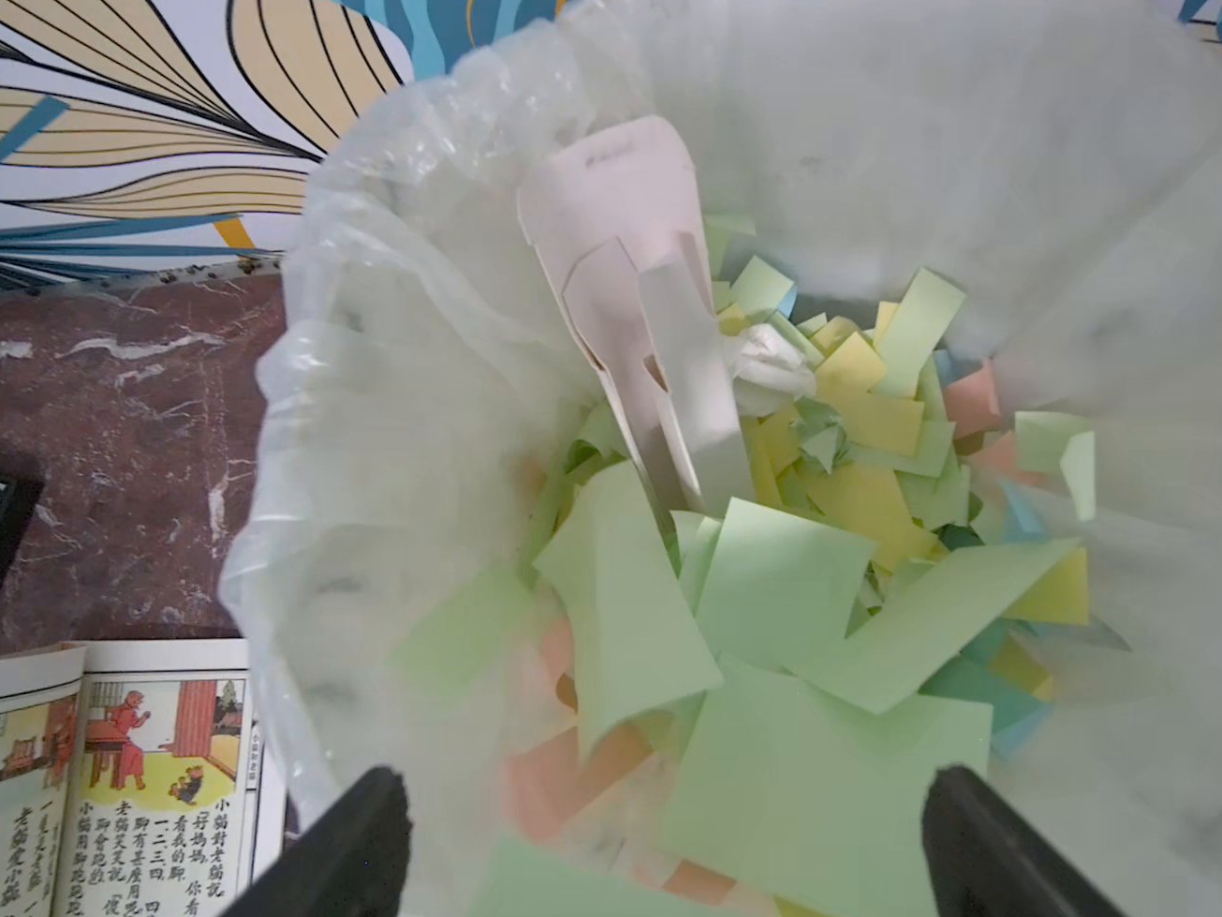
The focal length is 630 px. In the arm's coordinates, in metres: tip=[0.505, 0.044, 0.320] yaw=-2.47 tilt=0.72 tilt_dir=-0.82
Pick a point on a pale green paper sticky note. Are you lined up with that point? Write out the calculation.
Pale green paper sticky note: at (956, 599)
Going straight down, the gripper lands at: (688, 711)
Error right in the image: about 0.078 m
Error up in the image: about 0.030 m
Image right, in the arm's axes = (cos(yaw), sin(yaw)) = (cos(-2.47), sin(-2.47)) = (-0.783, -0.622)
Image up, in the arm's axes = (-sin(yaw), cos(yaw)) = (0.622, -0.783)
Move = error right * image right + error up * image up = 0.078 * (-0.783, -0.622) + 0.030 * (0.622, -0.783) = (-0.042, -0.072) m
Target = tip + move = (0.505, 0.044) + (-0.042, -0.072) = (0.463, -0.028) m
Length of the move = sqrt((-0.042)^2 + (-0.072)^2) = 0.083 m
Lined up (within 0.02 m)? 0.083 >= 0.02, so no
